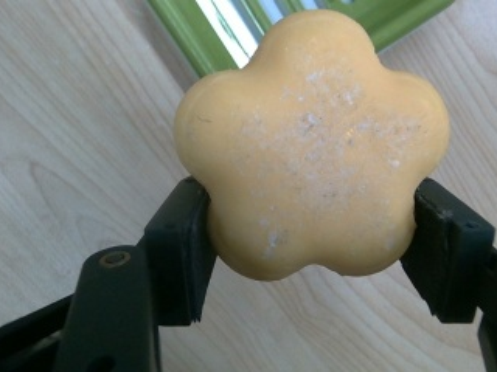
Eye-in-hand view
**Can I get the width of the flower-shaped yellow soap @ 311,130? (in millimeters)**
59 millimeters wide.

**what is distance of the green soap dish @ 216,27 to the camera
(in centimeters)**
Depth: 12.8 centimeters.

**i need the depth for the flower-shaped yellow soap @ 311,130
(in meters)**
That's 0.068 meters.

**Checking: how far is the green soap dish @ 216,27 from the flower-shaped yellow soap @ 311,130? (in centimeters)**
Looks like 8.4 centimeters.

